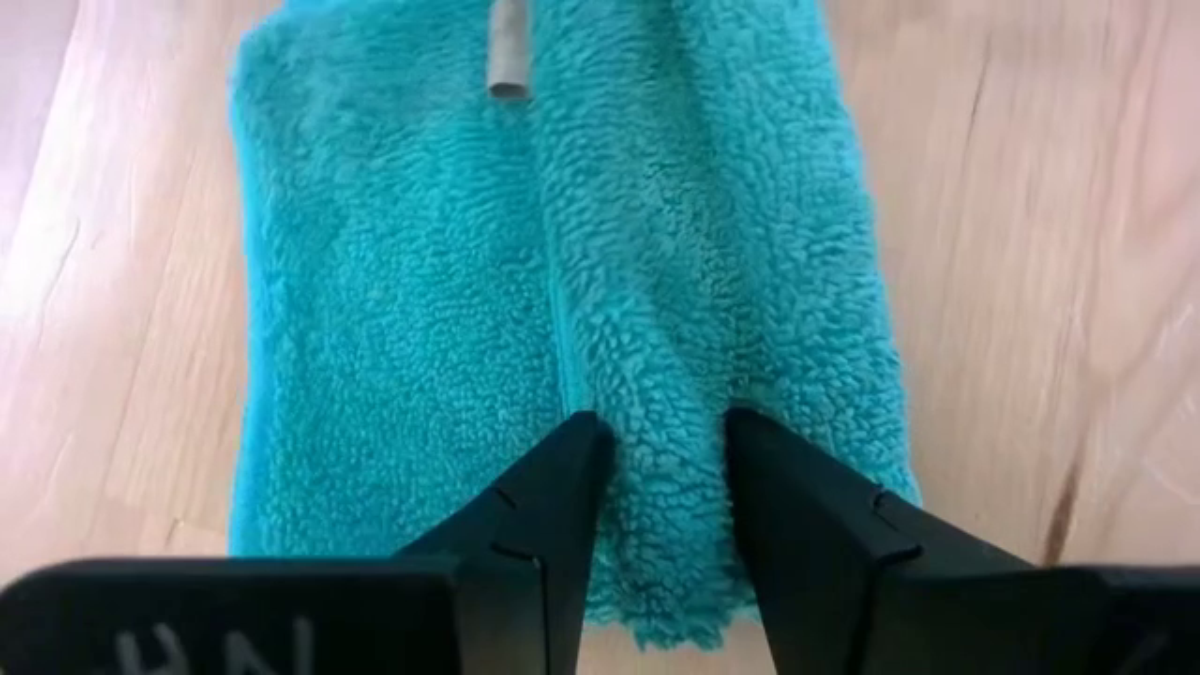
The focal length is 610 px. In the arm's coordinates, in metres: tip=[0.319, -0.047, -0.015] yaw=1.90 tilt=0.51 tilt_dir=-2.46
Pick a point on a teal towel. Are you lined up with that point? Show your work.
Teal towel: at (660, 398)
Spot straight below the gripper: (661, 450)
Offset right in the picture: about 0.002 m
Offset up in the picture: about 0.009 m
Picture right, in the arm's axes = (cos(yaw), sin(yaw)) = (cos(1.90), sin(1.90)) = (-0.323, 0.946)
Picture up, in the arm's axes = (-sin(yaw), cos(yaw)) = (-0.946, -0.323)
Move = offset right * picture right + offset up * picture up = 0.002 * (-0.323, 0.946) + 0.009 * (-0.946, -0.323) = (-0.009, -0.001) m
Goal = tip + move = (0.319, -0.047) + (-0.009, -0.001) = (0.310, -0.048) m
Length of the move = sqrt((-0.009)^2 + (-0.001)^2) = 0.009 m
Lined up (within 0.02 m)? 0.009 < 0.02, so yes
